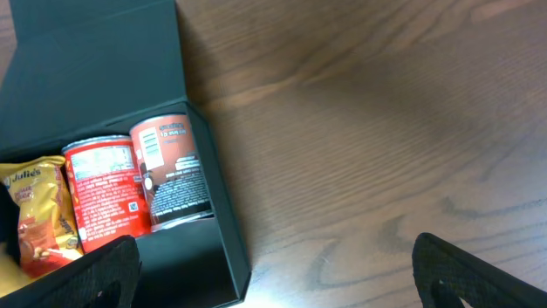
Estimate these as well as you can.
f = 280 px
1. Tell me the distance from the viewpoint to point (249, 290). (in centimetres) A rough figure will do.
31 centimetres
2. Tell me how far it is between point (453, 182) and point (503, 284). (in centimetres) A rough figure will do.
31 centimetres
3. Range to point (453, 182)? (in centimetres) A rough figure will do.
32 centimetres
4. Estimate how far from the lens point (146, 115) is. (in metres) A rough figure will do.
0.26 metres
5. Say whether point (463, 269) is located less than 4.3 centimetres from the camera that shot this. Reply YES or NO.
NO
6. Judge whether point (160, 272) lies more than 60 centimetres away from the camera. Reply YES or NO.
NO
